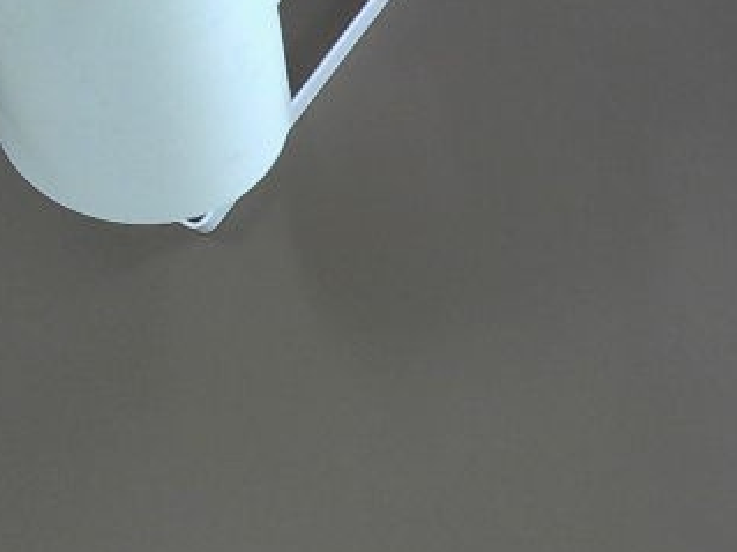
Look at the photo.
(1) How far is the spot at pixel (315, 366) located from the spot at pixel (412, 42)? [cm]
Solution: Approximately 11.5cm.
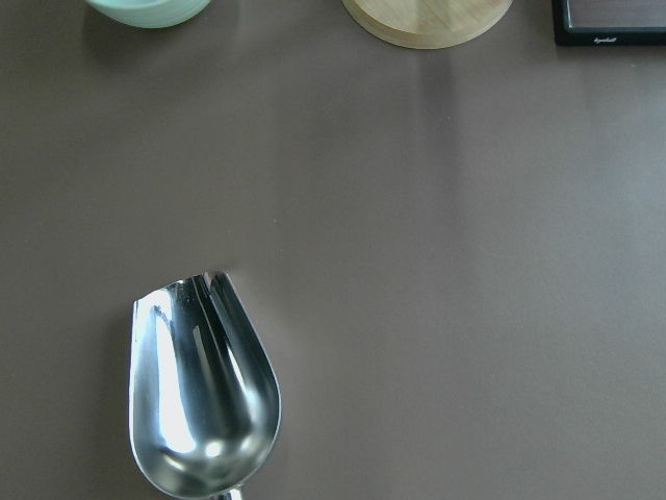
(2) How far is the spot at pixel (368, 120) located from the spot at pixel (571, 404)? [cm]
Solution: Approximately 24.5cm.
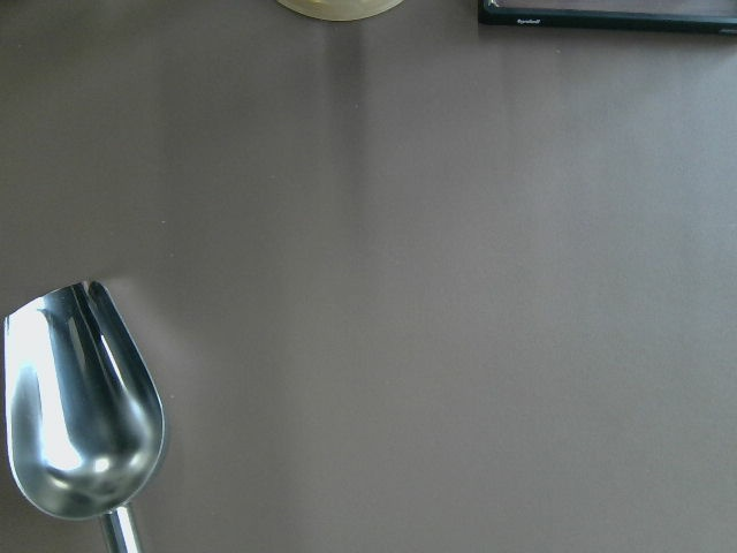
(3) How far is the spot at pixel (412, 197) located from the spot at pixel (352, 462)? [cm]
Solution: Approximately 18.6cm.
